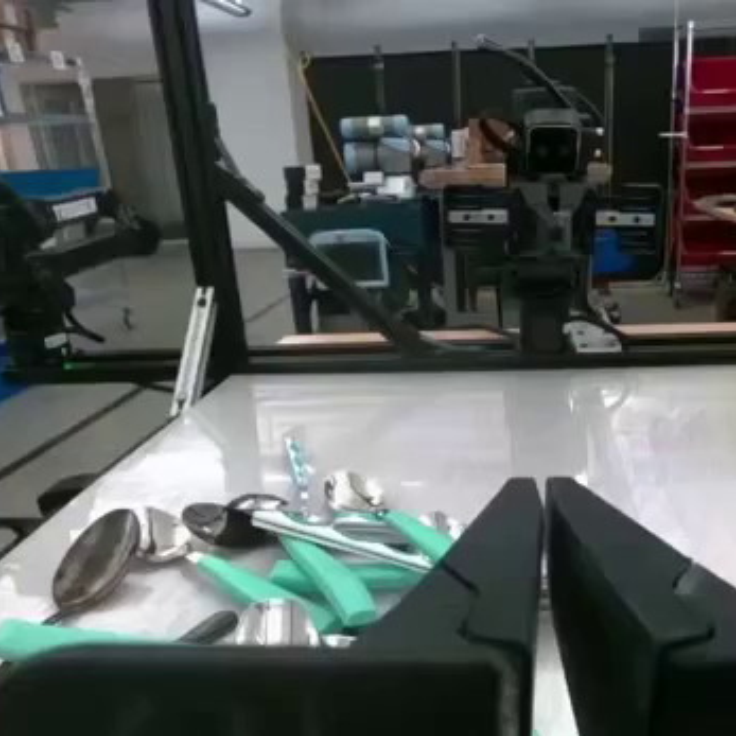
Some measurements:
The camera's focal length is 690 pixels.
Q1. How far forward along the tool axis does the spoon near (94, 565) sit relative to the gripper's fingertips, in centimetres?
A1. 23.4

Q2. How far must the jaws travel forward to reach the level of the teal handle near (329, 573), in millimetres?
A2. 216

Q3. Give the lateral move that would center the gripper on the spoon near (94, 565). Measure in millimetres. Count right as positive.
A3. -228

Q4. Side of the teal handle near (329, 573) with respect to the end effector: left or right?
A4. left

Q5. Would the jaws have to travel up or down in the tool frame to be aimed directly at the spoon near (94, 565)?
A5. down

